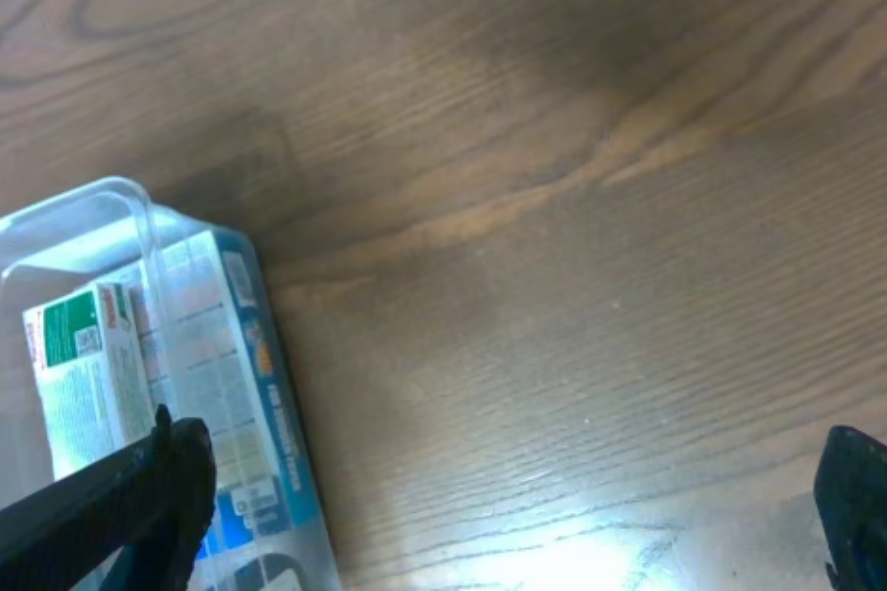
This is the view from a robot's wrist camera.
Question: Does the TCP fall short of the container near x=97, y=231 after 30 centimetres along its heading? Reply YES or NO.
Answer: NO

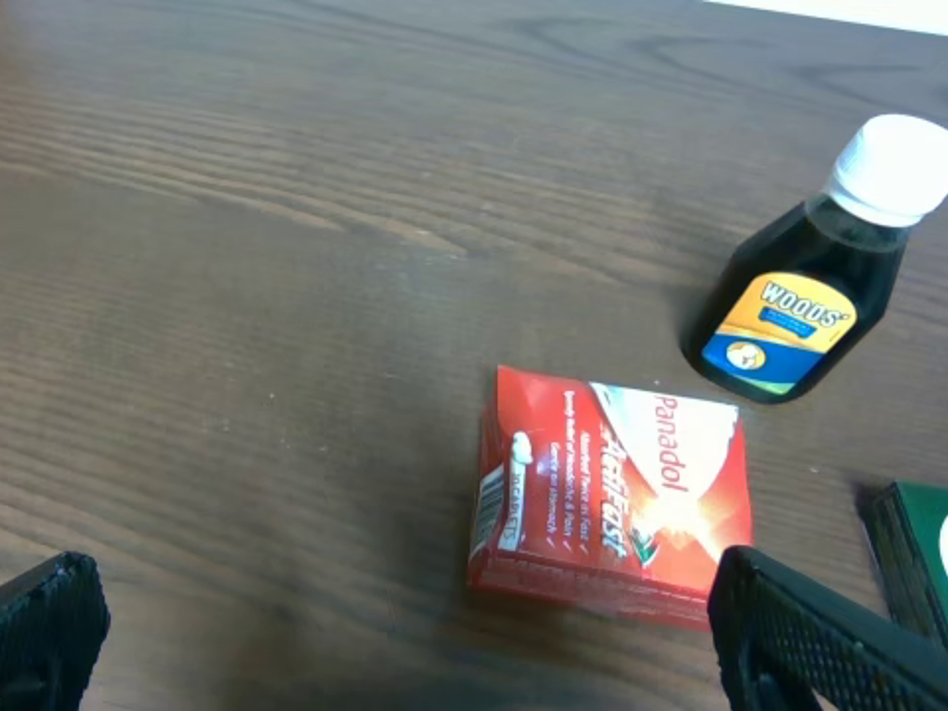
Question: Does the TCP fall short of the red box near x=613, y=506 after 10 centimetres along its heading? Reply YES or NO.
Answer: NO

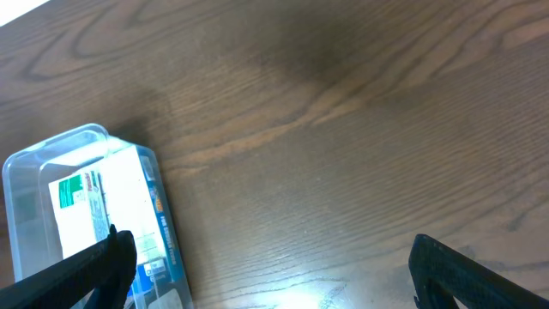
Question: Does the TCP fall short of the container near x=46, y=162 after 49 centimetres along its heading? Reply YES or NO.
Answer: NO

